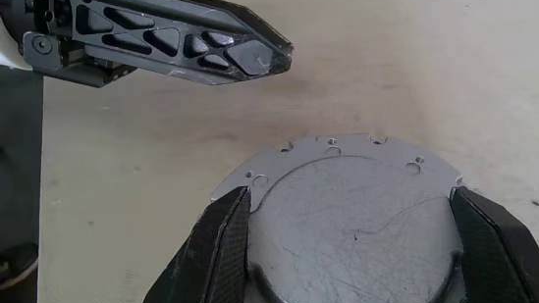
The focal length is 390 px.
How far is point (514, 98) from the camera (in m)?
0.18
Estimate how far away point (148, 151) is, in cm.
17.2
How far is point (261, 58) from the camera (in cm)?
14.8
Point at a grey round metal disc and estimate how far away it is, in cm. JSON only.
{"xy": [354, 241], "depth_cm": 9.4}
